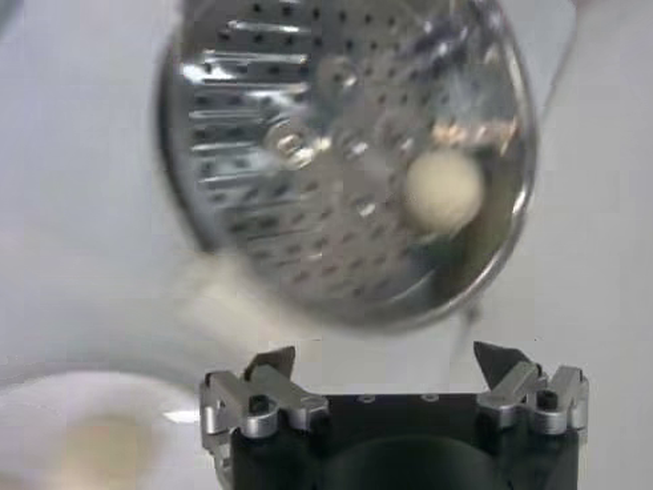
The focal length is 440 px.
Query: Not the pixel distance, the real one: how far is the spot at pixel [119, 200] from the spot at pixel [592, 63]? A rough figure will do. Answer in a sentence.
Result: The distance separating the spot at pixel [119, 200] and the spot at pixel [592, 63] is roughly 72 cm.
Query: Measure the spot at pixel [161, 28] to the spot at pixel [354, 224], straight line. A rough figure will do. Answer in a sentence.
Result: A string stretched from the spot at pixel [161, 28] to the spot at pixel [354, 224] would measure 29 cm.
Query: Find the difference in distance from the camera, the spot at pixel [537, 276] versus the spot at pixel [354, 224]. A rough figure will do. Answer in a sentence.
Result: With the spot at pixel [354, 224] set to zero depth, the spot at pixel [537, 276] sits at 21 cm.
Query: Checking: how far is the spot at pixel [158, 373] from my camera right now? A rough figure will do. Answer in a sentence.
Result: The scene depth at the spot at pixel [158, 373] is 44 cm.
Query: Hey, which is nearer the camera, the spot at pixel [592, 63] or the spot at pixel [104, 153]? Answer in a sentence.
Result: Of the spot at pixel [592, 63] and the spot at pixel [104, 153], nearest the camera position is the spot at pixel [104, 153].
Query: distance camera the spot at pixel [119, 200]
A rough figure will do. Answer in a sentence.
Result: The spot at pixel [119, 200] appears at a camera distance of 43 cm.
